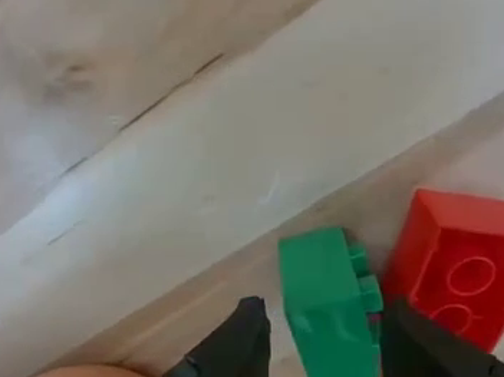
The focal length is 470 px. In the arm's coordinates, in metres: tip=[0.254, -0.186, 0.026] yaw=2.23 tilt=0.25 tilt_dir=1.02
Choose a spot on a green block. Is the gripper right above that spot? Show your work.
Green block: at (329, 308)
Going straight down, the gripper lands at: (325, 313)
Offset right in the image ~ 0.000 m
Offset up in the image ~ 0.002 m
Image right, in the arm's axes = (cos(yaw), sin(yaw)) = (cos(2.23), sin(2.23)) = (-0.612, 0.790)
Image up, in the arm's axes = (-sin(yaw), cos(yaw)) = (-0.790, -0.612)
Move = offset right * image right + offset up * image up = 0.000 * (-0.612, 0.790) + 0.002 * (-0.790, -0.612) = (-0.002, -0.001) m
New position = tip + move = (0.254, -0.186) + (-0.002, -0.001) = (0.252, -0.187) m
Distance to move = sqrt((-0.002)**2 + (-0.001)**2) = 0.002 m
Lined up (within 0.02 m)? 0.002 < 0.02, so yes
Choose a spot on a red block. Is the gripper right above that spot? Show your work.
Red block: at (461, 283)
Going straight down, the gripper lands at: (325, 313)
Offset right in the image ~ 0.037 m
Offset up in the image ~ -0.001 m
Image right, in the arm's axes = (cos(yaw), sin(yaw)) = (cos(2.23), sin(2.23)) = (-0.612, 0.790)
Image up, in the arm's axes = (-sin(yaw), cos(yaw)) = (-0.790, -0.612)
Move = offset right * image right + offset up * image up = 0.037 * (-0.612, 0.790) + (-0.001) * (-0.790, -0.612) = (-0.022, 0.030) m
New position = tip + move = (0.254, -0.186) + (-0.022, 0.030) = (0.232, -0.156) m
Distance to move = sqrt((-0.022)**2 + 0.030**2) = 0.037 m
Lined up (within 0.02 m)? 0.037 >= 0.02, so no
